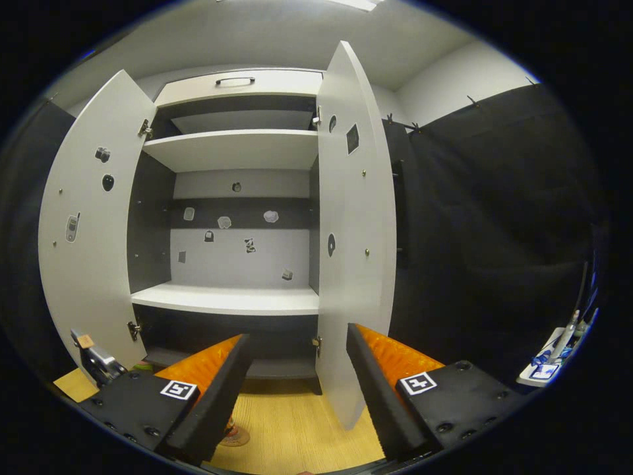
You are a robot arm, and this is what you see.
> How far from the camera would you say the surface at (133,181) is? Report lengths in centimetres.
Roughly 36.7 cm.
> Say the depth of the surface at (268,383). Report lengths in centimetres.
Depth: 52.6 cm.
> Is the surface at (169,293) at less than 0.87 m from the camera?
yep
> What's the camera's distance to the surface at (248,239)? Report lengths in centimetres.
71.1 cm or so.
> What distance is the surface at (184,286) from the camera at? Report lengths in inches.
The camera is 23.0 in from the surface at (184,286).
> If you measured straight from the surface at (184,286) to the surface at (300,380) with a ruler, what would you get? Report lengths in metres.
Around 0.541 m.
